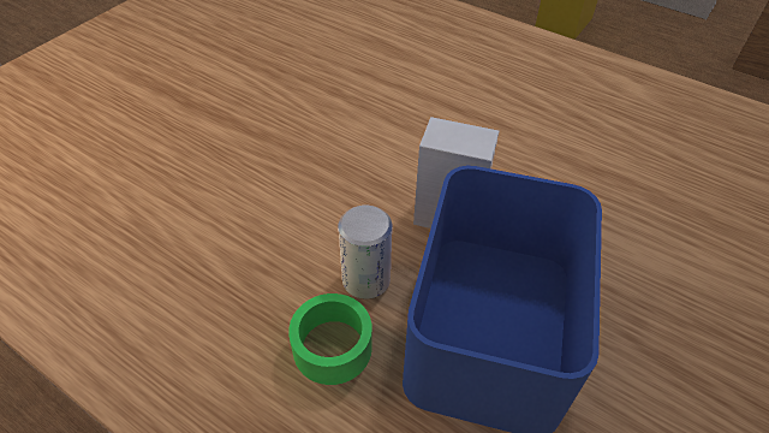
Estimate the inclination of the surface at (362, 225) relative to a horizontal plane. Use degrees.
0
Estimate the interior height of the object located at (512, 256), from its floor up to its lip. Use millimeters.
145
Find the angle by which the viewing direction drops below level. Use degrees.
49
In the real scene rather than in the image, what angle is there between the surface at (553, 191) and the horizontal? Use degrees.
90
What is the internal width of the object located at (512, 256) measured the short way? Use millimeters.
178
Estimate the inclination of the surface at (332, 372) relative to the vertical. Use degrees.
1
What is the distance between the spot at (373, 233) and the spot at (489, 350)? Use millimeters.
208
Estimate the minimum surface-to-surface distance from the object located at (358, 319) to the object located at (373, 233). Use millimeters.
28
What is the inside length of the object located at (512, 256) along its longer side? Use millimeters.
252
